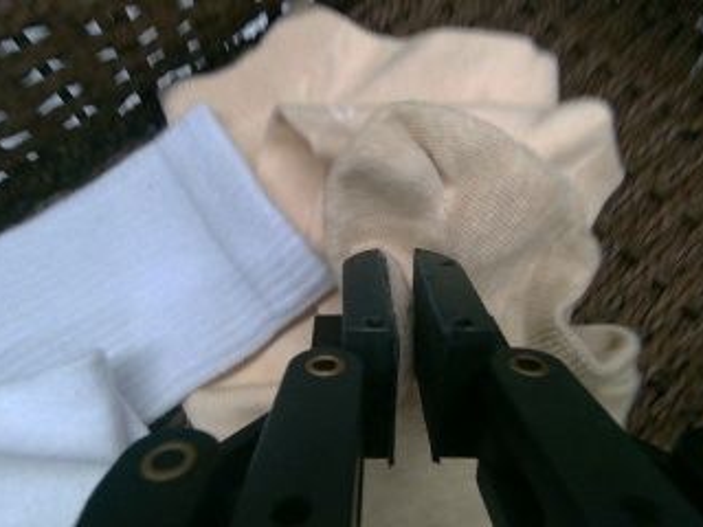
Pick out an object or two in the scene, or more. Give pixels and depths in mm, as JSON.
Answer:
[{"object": "white sock", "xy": [102, 286], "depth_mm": 129}, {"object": "beige sock", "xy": [453, 187], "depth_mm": 116}]

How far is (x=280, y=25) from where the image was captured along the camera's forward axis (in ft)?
0.514

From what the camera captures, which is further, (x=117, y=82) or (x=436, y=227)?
(x=117, y=82)

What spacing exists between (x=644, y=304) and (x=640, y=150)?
53 millimetres

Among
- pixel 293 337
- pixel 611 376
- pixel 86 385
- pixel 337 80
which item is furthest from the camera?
pixel 337 80

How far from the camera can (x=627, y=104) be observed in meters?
0.165

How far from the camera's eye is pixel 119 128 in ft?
0.494

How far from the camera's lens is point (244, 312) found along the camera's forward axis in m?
0.126

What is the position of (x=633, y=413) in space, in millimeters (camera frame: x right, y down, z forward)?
(78, 42, 132)

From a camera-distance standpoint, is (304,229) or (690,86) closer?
(304,229)

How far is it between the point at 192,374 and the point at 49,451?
3.5 cm

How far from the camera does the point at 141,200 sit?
136mm

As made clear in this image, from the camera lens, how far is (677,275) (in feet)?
0.477

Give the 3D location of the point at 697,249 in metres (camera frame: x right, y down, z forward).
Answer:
(0.108, -0.004, 0.148)

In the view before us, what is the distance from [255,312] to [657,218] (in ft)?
0.420

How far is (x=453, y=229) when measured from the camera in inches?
4.40

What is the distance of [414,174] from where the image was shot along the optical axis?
4.60 inches

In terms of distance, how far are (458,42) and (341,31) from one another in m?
0.039
